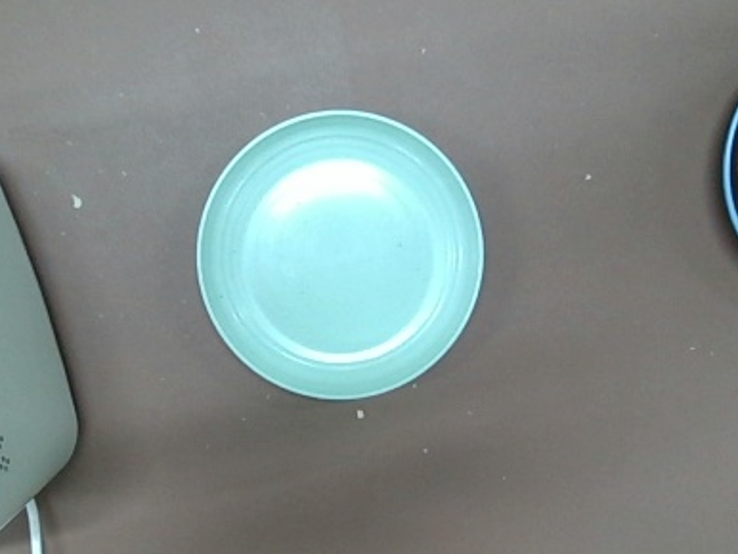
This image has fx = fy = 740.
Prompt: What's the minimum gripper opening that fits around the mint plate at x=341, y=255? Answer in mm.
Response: approx. 199 mm

